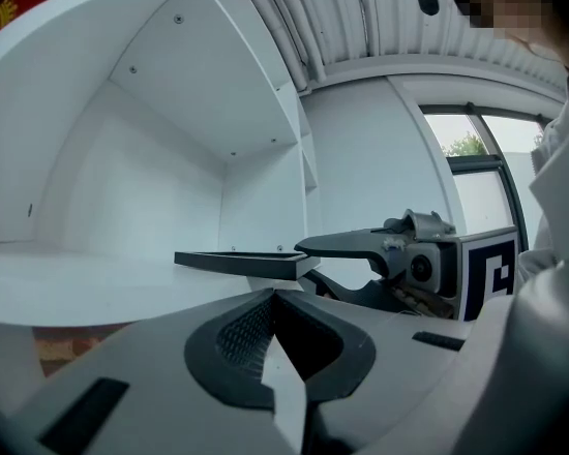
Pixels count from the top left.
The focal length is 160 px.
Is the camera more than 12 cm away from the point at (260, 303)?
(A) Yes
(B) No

(B) No

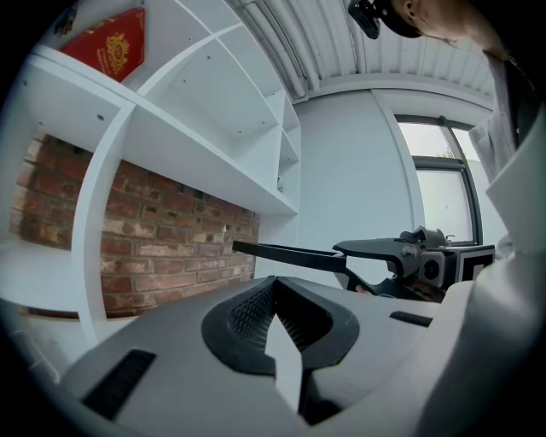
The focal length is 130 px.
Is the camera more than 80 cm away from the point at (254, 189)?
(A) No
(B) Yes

(A) No

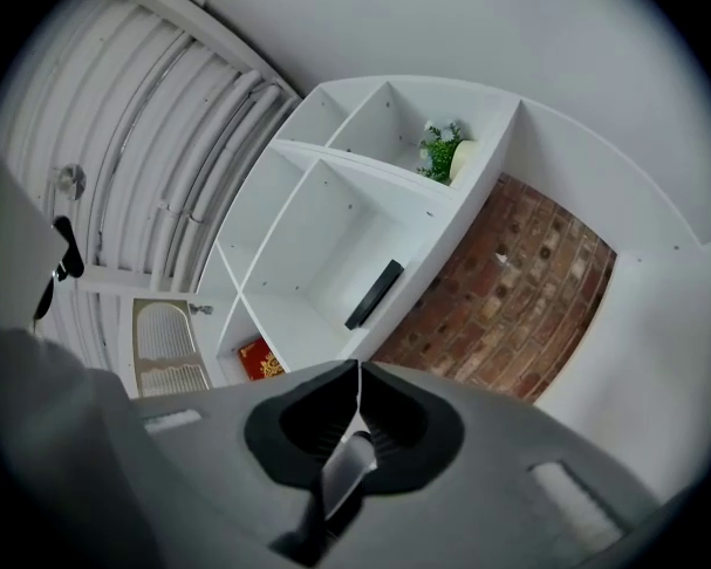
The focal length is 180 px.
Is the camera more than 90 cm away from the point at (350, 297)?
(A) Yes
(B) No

(B) No

